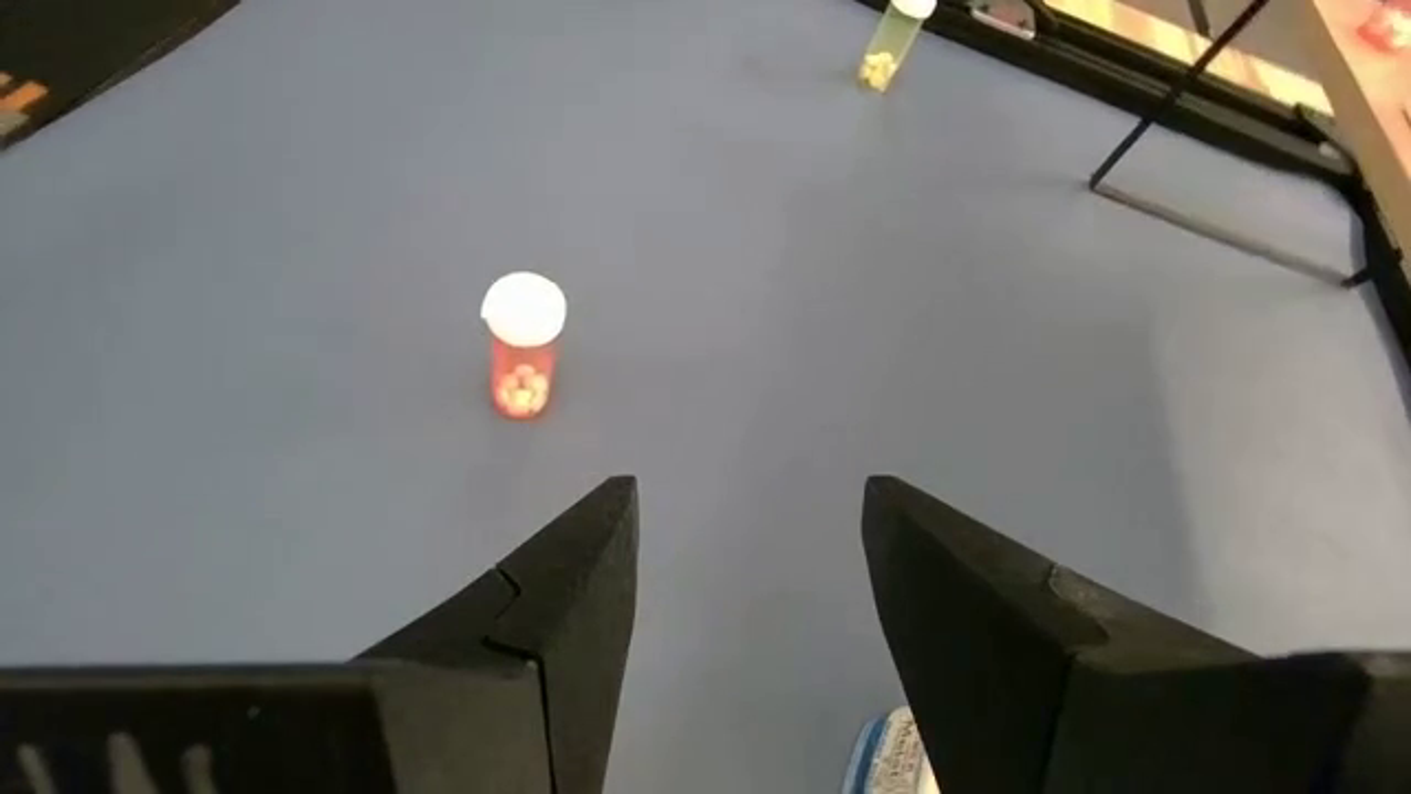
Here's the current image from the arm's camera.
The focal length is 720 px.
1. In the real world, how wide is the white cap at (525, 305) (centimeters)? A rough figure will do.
around 3 cm
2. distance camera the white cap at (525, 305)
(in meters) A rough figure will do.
around 0.24 m
